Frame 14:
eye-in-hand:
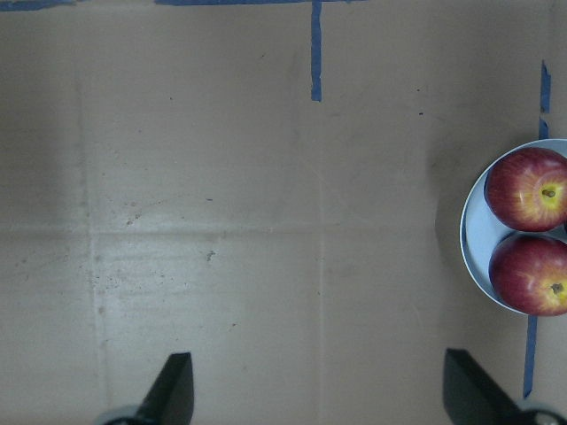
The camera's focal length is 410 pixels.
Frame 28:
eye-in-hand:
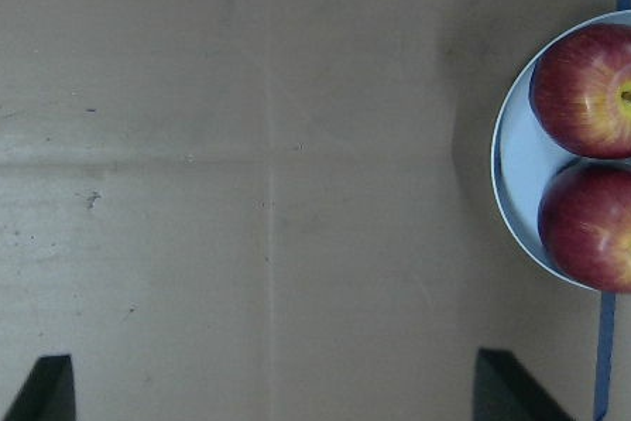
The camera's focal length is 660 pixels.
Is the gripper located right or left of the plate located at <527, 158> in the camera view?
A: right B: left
B: left
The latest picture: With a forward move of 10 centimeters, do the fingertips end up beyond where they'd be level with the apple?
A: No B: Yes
A: No
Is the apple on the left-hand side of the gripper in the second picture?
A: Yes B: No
B: No
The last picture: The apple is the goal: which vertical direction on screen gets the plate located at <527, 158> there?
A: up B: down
A: up
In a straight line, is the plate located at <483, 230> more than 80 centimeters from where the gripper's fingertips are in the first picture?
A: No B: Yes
A: No
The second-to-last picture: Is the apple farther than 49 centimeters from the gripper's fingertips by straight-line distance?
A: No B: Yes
A: No
